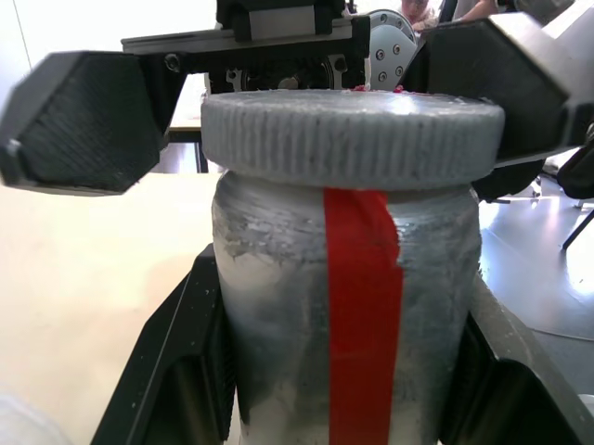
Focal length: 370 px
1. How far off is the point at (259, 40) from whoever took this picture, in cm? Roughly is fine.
Roughly 10 cm
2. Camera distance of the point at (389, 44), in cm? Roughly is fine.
Roughly 19 cm
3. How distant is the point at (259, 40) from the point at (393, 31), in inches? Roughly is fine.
Roughly 5 in
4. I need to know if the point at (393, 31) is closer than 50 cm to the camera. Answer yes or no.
Yes
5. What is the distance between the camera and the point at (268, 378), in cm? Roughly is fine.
Roughly 6 cm
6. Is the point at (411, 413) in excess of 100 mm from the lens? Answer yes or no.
No
